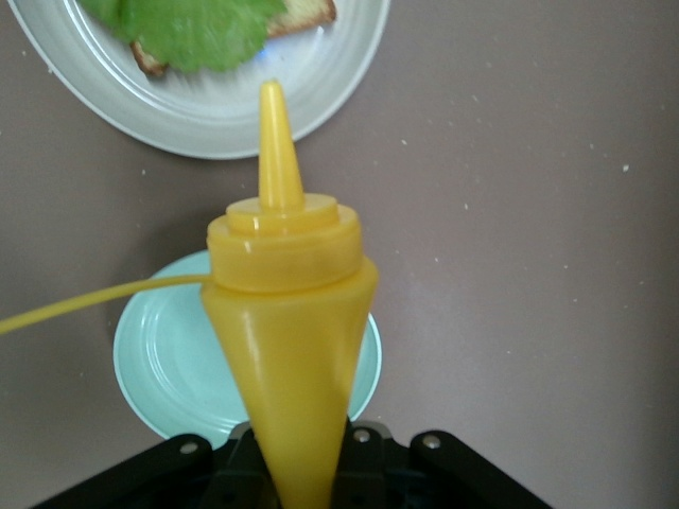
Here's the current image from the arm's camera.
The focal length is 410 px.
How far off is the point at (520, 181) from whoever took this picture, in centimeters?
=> Roughly 31 cm.
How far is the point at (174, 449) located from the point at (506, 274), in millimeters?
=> Roughly 293 mm.
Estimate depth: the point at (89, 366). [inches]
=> Roughly 13 in.
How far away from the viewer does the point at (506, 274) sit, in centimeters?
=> Roughly 34 cm.
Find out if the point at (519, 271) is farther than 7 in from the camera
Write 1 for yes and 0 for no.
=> 1
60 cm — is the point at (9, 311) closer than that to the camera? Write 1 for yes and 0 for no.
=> 1
